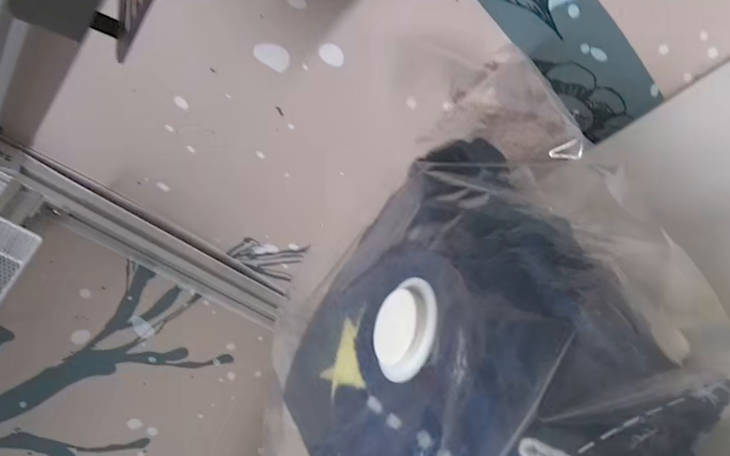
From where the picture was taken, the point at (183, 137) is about 31.7 inches away.
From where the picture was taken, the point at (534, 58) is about 22.5 inches away.
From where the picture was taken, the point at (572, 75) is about 22.3 inches away.
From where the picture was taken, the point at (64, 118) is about 33.0 inches away.
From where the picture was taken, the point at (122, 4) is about 18.5 inches away.
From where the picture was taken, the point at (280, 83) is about 27.7 inches away.
